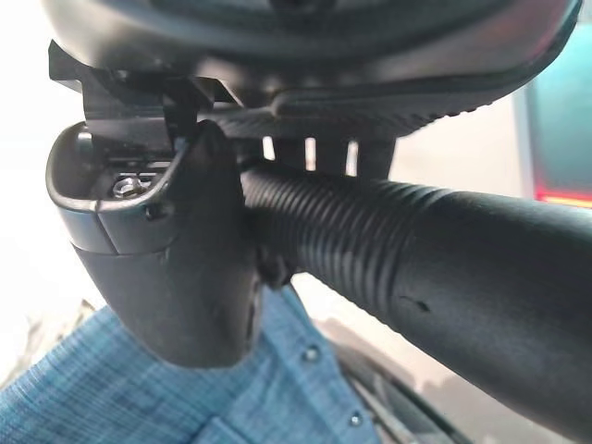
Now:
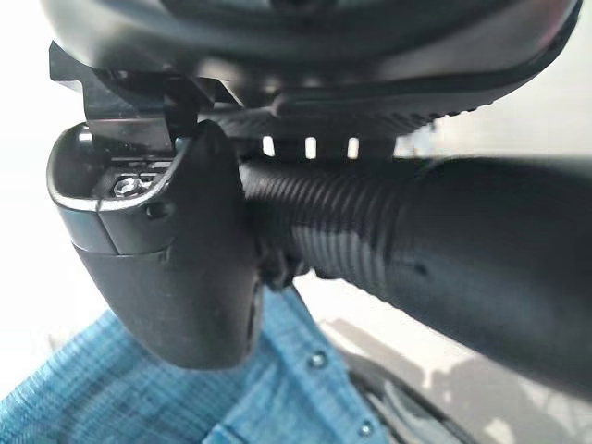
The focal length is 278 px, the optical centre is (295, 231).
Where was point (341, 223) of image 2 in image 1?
moved
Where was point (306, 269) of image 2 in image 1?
on the gripper
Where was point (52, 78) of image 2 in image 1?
on the gripper
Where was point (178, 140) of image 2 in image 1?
on the gripper
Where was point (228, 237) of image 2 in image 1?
on the gripper
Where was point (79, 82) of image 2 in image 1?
on the gripper
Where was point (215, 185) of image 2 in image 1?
on the gripper
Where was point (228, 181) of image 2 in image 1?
on the gripper
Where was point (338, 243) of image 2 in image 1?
moved
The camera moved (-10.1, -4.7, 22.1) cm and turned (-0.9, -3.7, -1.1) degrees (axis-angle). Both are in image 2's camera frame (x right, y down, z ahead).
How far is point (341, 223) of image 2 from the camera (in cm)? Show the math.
Match in image 1: it moved, so can't triangulate
Depth ≈ 6.3 cm
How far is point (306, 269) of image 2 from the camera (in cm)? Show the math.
Match in image 1: it moves with the camera, so can't triangulate
Depth ≈ 8.5 cm
